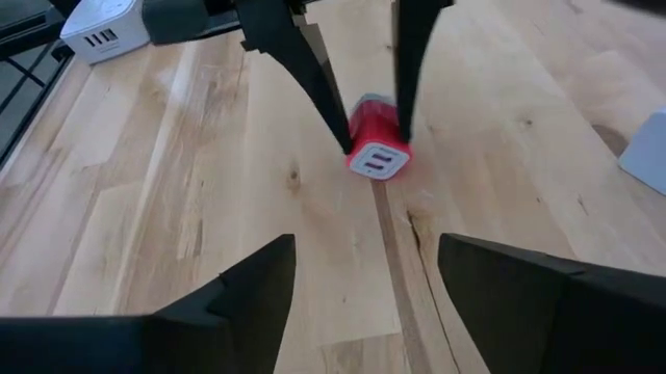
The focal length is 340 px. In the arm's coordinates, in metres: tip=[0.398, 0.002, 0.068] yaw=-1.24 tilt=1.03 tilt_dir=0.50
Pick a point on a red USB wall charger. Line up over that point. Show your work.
Red USB wall charger: pixel (375, 135)
Spot straight below the gripper: (397, 313)
Error right in the picture ≈ 0.004 m
Error up in the picture ≈ 0.084 m
Picture right, in the arm's axes = (cos(yaw), sin(yaw)) = (cos(-1.24), sin(-1.24)) = (0.325, -0.946)
Picture up, in the arm's axes = (-sin(yaw), cos(yaw)) = (0.946, 0.325)
Move = error right × picture right + error up × picture up = 0.004 × (0.325, -0.946) + 0.084 × (0.946, 0.325) = (0.081, 0.024) m
Goal = tip + move = (0.398, 0.002) + (0.081, 0.024) = (0.479, 0.026) m
Distance to move = √(0.081² + 0.024²) = 0.084 m
Lined up before the move (within 0.02 m)? 0.084 ≥ 0.02, so no
